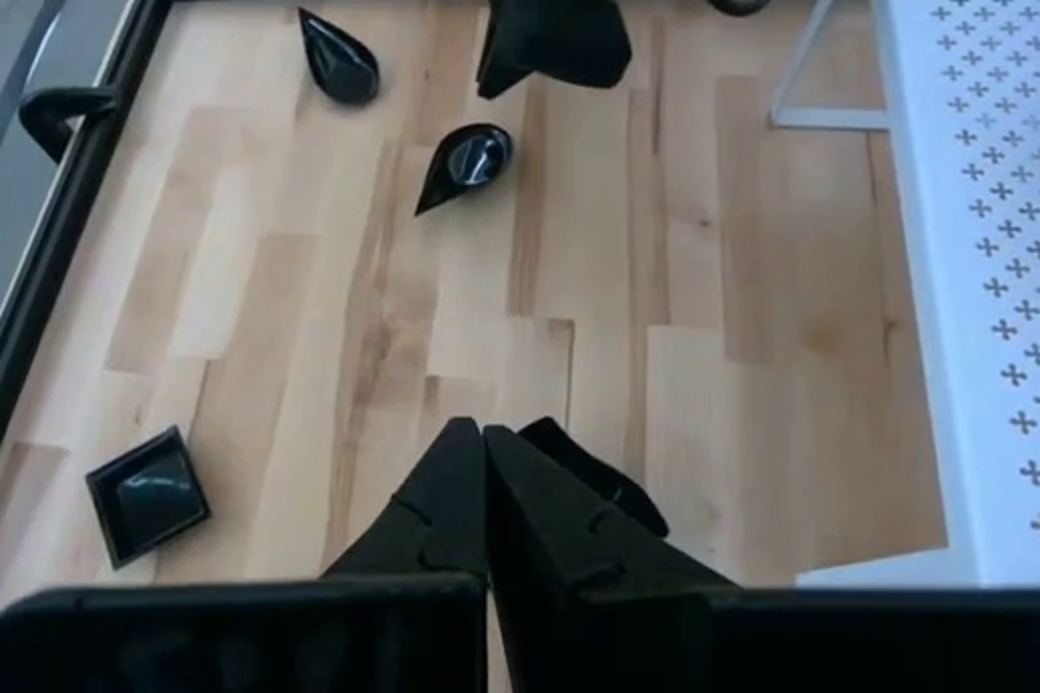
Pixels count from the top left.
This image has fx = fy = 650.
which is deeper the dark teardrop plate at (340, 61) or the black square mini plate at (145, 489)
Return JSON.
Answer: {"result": "dark teardrop plate"}
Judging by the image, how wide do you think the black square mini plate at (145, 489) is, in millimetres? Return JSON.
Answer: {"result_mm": 59}
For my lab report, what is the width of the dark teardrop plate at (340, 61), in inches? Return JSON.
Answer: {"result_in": 1.8}
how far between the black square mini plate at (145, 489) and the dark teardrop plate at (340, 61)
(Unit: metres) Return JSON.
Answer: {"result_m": 0.333}
